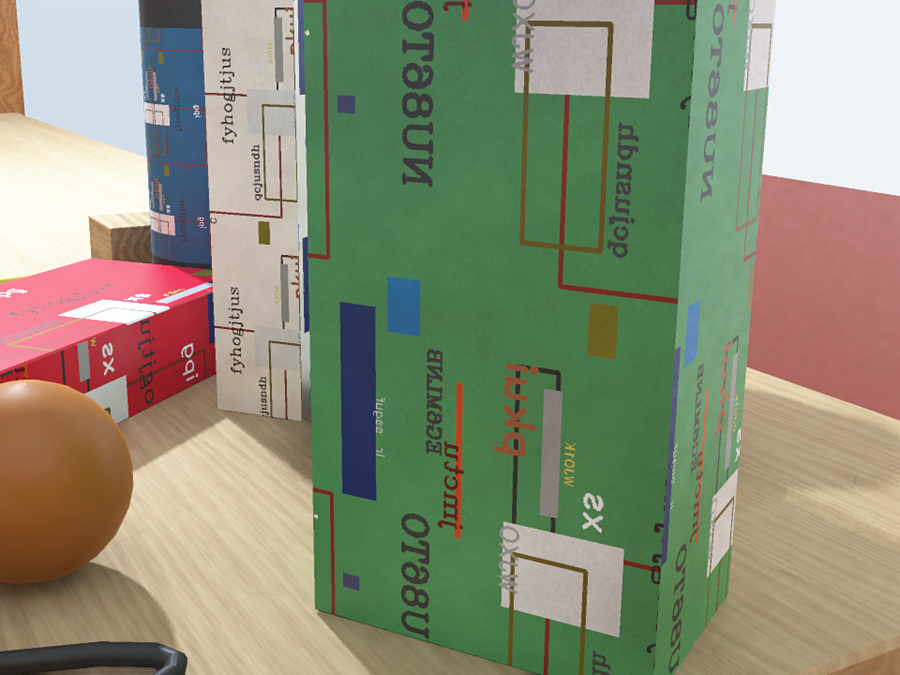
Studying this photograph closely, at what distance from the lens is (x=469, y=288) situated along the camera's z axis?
0.902ft

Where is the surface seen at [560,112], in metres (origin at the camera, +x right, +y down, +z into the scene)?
(0.024, -0.049, 0.255)

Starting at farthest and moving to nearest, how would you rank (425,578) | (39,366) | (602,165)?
(39,366)
(425,578)
(602,165)

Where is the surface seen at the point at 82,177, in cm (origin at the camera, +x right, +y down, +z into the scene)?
(-36.4, -15.8, 116.8)

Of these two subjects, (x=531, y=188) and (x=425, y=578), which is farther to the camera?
(x=425, y=578)

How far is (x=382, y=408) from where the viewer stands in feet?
0.967

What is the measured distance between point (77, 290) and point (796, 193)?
5.329 meters

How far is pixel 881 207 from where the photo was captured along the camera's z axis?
511.1 cm

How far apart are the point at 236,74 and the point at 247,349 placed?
0.351ft

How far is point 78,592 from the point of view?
32.9 centimetres

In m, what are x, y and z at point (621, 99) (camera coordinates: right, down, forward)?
(0.036, -0.050, 0.247)

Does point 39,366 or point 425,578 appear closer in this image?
point 425,578

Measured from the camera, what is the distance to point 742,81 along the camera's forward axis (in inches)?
10.75

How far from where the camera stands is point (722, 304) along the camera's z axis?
0.930ft

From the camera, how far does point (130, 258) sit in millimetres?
635

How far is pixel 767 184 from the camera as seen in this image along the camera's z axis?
580.9cm

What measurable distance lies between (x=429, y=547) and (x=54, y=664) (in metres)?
0.095

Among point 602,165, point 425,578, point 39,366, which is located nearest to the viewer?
point 602,165

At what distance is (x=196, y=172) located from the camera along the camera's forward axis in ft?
1.838

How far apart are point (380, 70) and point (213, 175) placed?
0.198m

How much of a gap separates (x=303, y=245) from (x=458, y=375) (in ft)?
0.615

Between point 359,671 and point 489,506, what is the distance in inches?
2.07
